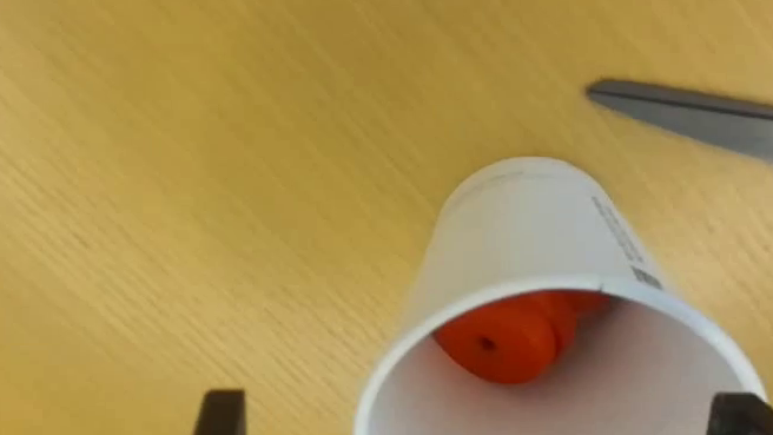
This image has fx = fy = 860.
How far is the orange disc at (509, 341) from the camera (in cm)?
27.0
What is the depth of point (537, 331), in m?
0.264
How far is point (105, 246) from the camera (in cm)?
31.3
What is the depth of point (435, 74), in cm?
26.5
